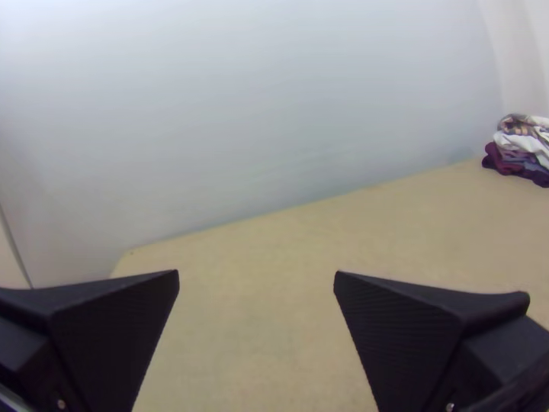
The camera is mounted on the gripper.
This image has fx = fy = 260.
The z-distance from the camera to the point at (216,119) is 53.1 centimetres.
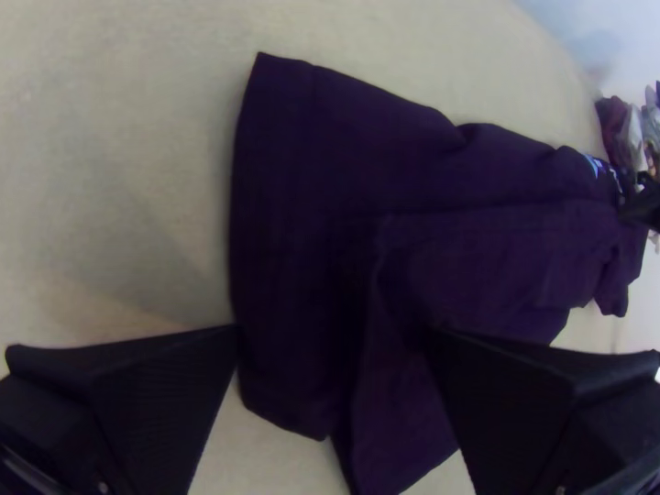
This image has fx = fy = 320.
The z-distance from the camera to the point at (382,372) is 11.8 centimetres.
